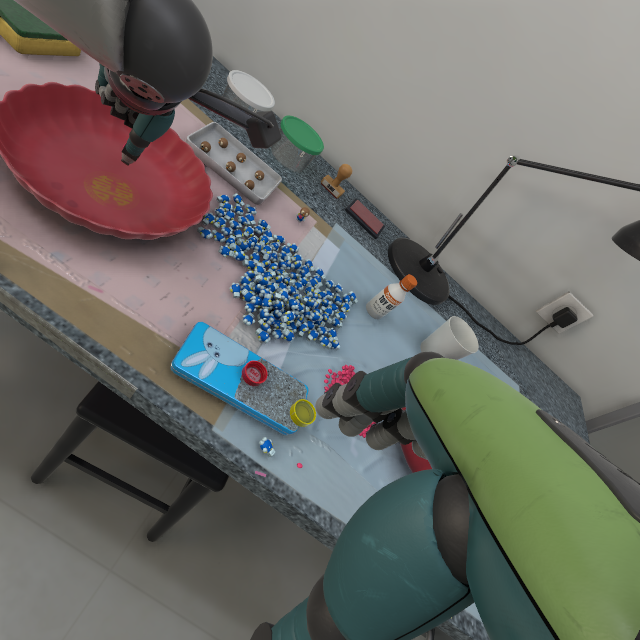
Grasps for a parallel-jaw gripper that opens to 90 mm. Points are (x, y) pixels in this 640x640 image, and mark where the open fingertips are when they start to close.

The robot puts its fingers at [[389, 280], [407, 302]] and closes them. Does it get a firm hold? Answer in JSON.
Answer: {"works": true}

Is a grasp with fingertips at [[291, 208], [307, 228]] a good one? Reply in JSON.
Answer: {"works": true}

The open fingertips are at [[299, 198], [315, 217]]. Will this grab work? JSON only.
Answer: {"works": false, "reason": "misses"}

